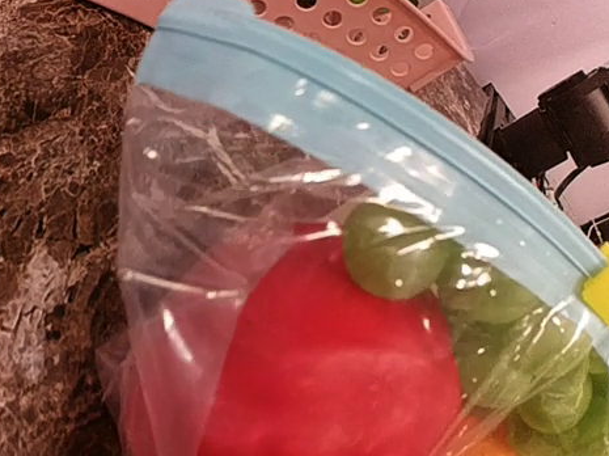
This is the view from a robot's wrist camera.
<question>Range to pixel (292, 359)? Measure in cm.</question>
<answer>6.8</answer>
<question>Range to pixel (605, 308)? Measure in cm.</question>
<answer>6.7</answer>
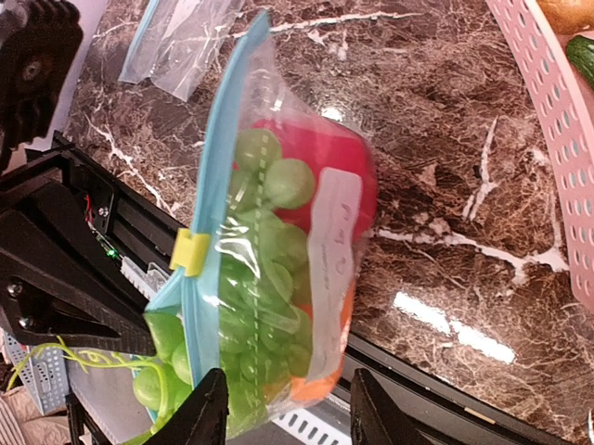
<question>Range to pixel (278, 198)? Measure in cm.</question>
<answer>10.7</answer>
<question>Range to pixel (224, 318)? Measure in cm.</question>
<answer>9.9</answer>
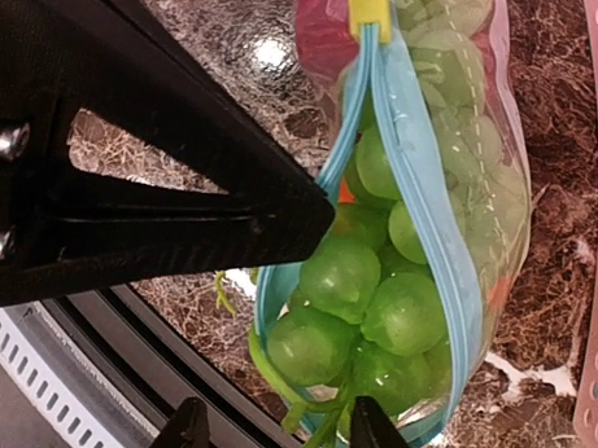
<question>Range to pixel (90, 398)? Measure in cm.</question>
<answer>24.2</answer>
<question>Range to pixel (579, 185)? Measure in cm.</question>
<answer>19.1</answer>
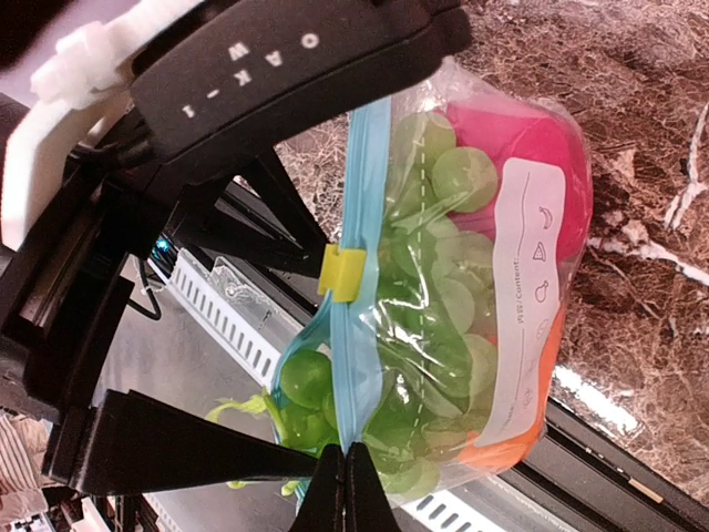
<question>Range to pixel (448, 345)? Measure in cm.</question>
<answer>9.8</answer>
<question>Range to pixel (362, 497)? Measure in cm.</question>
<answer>6.7</answer>
